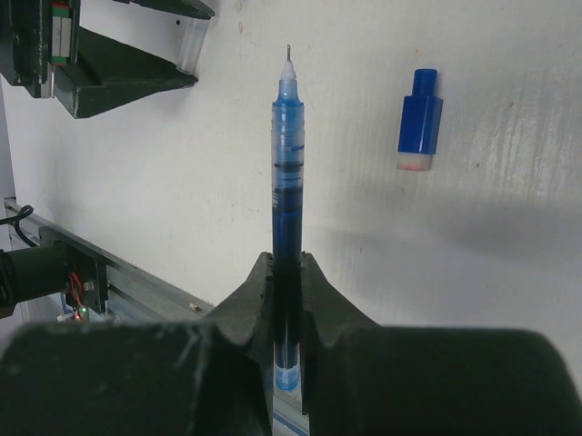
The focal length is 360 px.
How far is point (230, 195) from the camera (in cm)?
23.7
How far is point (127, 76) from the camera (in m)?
0.209
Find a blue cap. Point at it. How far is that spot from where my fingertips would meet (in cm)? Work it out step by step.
Where the fingertips would meet: pixel (288, 262), depth ≈ 14.9 cm
Blue cap: pixel (423, 106), depth ≈ 14.0 cm
Forward = object depth − fingertip depth = 14.0 − 14.9 = -0.9 cm
Right of the fingertips ≈ 5.3 cm
Down from the fingertips ≈ -6.3 cm
Straight-line distance = √(forward² + right² + down²) = √((-0.9)² + 5.3² + (-6.3)²) = 8.3 cm
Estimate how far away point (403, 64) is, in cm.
15.3
